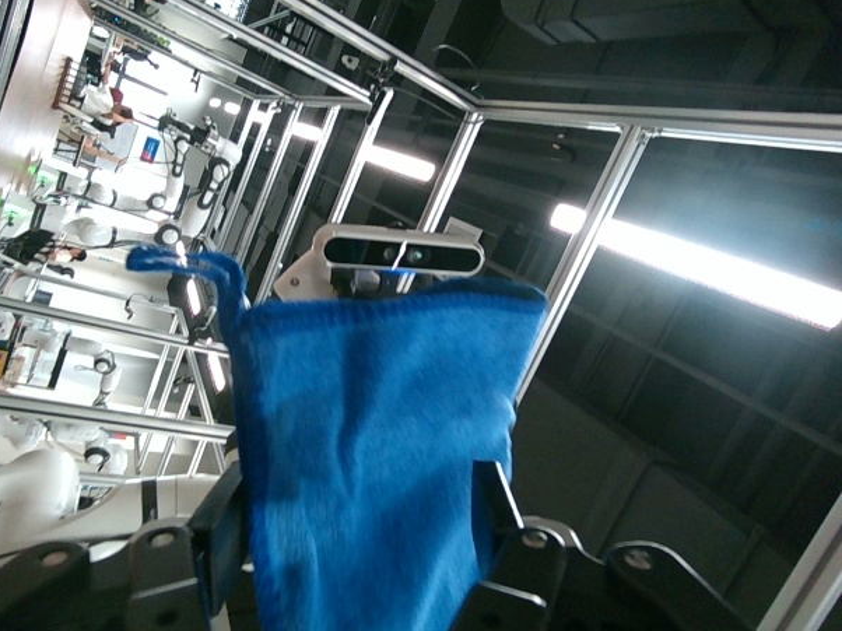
Input: alignment move for the towel @ column 367, row 437? Round it. Tell me briefly.
Output: 0 centimetres right and 3 centimetres up.
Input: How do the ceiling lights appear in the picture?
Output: They are very bright and look overexposed against the dark ceiling.
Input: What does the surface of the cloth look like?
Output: Soft and fuzzy, with stitched edges
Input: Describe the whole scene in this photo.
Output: Black gripper fingers at the bottom of the view are on either side of a piece of cloth, with a camera-like device behind it. The background is an indoor space with metal frames, bright ceiling lights, white robot arms and a few people. The view of the room is turned on its side.
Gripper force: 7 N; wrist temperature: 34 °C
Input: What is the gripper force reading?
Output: The gripper force reading is 7 N.
